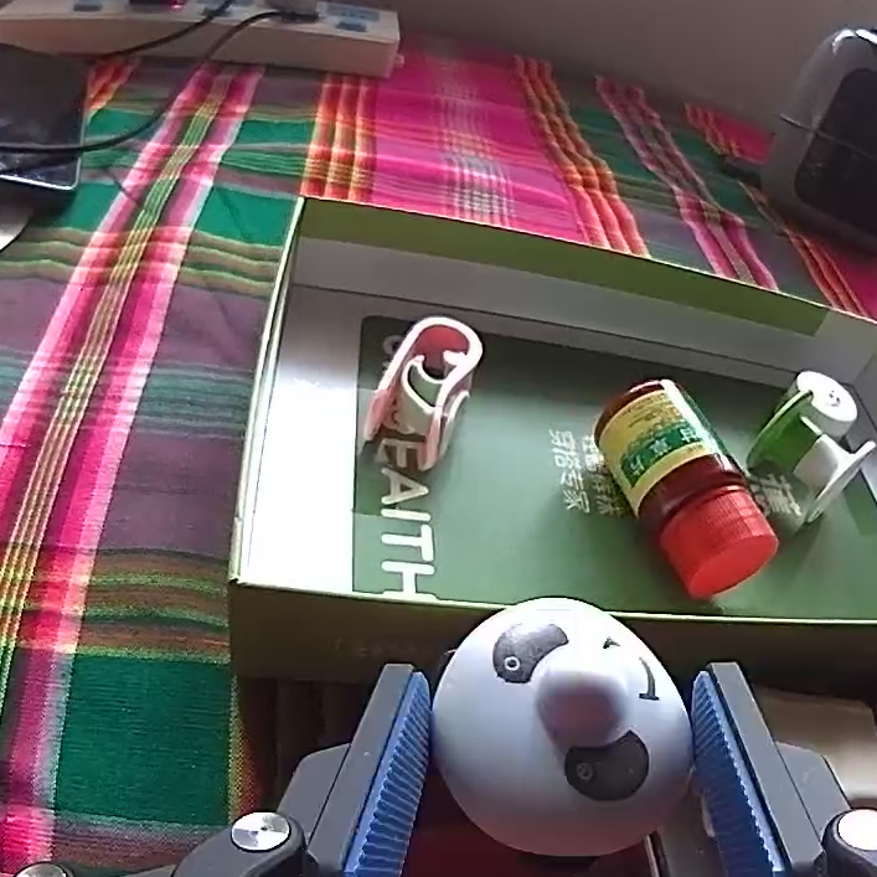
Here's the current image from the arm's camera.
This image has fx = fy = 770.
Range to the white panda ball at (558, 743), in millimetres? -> 106 mm
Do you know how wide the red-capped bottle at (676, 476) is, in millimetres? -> 30 mm
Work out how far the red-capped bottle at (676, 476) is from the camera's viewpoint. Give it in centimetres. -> 19.7 cm
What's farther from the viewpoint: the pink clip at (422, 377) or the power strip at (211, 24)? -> the power strip
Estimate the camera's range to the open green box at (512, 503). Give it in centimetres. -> 21.1 cm
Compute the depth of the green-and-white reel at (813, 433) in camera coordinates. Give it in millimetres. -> 238 mm
